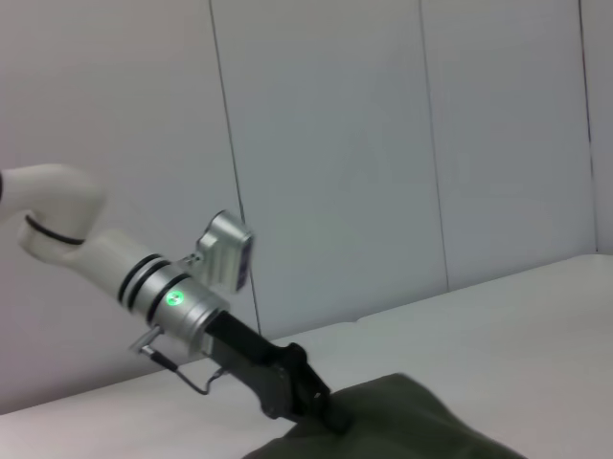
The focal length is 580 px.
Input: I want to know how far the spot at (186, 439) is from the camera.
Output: 0.62 m.
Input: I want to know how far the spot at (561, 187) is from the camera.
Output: 1.20 m.
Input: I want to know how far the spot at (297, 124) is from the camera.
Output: 0.96 m.
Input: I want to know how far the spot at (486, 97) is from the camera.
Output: 1.11 m.
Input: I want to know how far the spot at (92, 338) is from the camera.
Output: 0.84 m.
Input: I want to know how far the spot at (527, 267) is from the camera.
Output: 1.18 m.
